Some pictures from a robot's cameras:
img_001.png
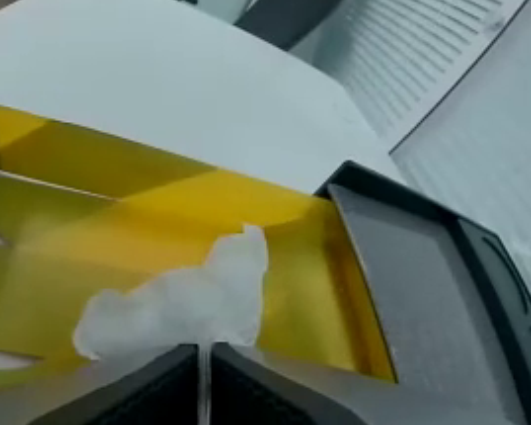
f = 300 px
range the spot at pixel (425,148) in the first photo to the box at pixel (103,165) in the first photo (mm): 481
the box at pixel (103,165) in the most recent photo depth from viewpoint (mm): 154
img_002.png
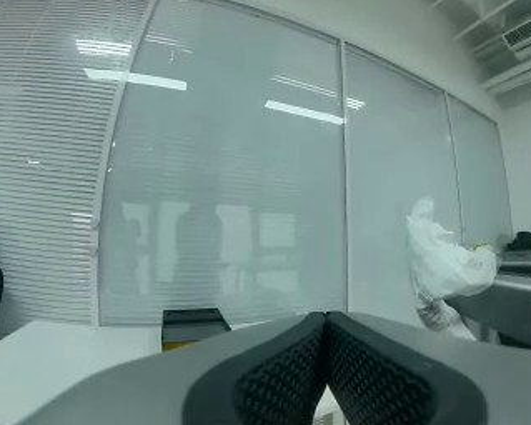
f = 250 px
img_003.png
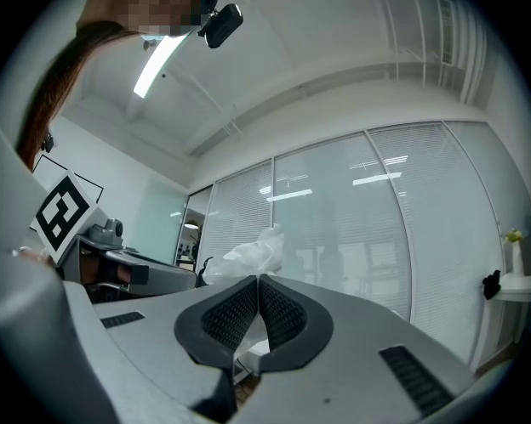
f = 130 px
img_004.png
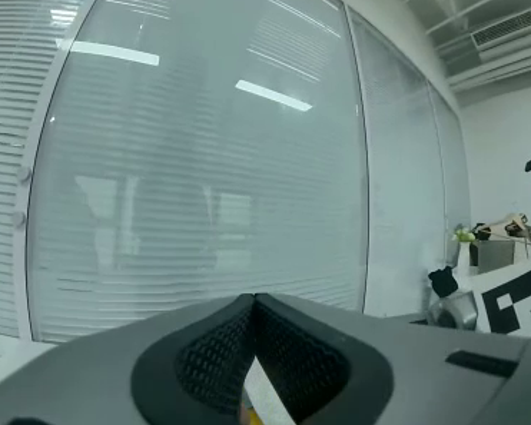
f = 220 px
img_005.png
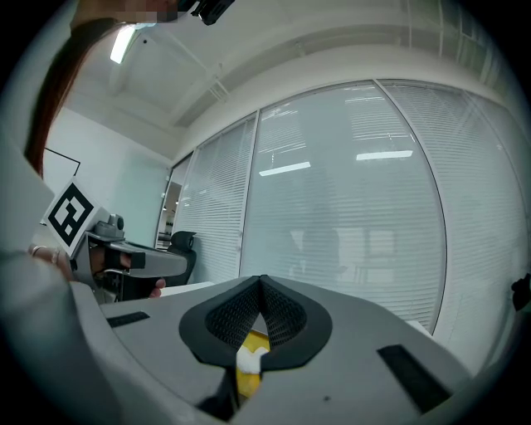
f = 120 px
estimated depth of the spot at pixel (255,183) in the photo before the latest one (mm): 593
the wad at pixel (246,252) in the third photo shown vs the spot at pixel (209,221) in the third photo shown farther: spot at pixel (209,221) in the third photo shown
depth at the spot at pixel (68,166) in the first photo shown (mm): 149
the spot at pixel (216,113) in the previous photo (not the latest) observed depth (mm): 533
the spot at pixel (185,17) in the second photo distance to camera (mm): 1028
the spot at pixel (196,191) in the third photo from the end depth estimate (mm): 2246
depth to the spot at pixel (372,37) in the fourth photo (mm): 1011
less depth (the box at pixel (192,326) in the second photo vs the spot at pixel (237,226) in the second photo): box at pixel (192,326) in the second photo
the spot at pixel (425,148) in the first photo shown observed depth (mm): 467
